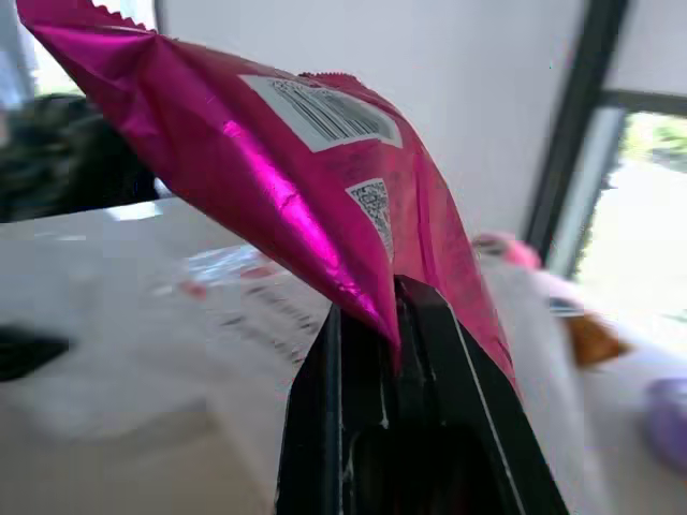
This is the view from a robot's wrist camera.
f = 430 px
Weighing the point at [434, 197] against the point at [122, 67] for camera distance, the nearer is the point at [122, 67].
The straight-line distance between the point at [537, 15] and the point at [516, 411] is 90.5 cm.
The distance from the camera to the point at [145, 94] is 6.7 cm.
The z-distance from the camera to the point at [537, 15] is 76.1 cm.
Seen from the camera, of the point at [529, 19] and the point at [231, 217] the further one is the point at [529, 19].
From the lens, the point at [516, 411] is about 6.1 cm away.
